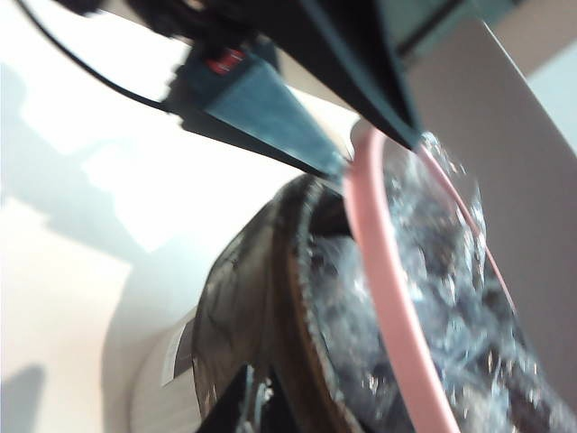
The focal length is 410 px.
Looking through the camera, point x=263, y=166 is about 67.4 cm away.
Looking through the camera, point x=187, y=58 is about 18.3 cm away.
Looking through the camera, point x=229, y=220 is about 55.6 cm away.
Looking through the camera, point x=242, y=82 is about 18.9 cm away.
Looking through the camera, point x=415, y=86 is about 78.1 cm away.
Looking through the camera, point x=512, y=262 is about 63.5 cm away.
